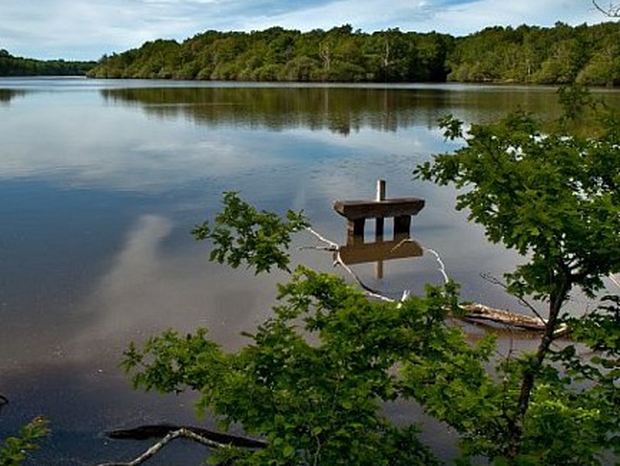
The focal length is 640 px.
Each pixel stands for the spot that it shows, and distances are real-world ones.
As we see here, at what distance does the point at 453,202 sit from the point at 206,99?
52.4 m

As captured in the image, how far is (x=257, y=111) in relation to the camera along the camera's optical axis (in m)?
51.9

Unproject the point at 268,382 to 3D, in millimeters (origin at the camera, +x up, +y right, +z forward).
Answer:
(-953, -274, 4169)

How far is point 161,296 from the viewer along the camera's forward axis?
37.7 feet

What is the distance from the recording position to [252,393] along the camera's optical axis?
404cm

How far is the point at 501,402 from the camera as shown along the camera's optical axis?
14.7ft

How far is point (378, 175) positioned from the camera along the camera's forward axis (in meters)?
23.6

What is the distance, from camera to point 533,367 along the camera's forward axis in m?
4.29

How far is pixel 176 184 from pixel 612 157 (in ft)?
59.3

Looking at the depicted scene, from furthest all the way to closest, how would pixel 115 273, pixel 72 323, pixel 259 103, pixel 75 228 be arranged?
pixel 259 103 > pixel 75 228 > pixel 115 273 > pixel 72 323

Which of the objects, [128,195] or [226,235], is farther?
[128,195]

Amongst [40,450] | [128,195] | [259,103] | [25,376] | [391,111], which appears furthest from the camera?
[259,103]

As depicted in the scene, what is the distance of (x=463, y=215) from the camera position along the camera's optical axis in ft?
59.5

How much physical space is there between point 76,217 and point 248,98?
186 feet

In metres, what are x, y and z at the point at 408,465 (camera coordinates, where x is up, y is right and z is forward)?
(-1.49, 0.63, 4.30)

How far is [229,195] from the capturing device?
500cm

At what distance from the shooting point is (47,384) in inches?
327

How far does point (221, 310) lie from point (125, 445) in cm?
398

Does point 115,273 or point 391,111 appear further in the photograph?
point 391,111

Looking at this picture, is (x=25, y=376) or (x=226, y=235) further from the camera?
(x=25, y=376)

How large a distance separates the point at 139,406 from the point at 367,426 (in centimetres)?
454

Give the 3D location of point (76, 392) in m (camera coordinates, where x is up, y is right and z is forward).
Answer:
(-2.04, -3.01, 8.16)

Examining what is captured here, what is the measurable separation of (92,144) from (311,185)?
48.9 ft
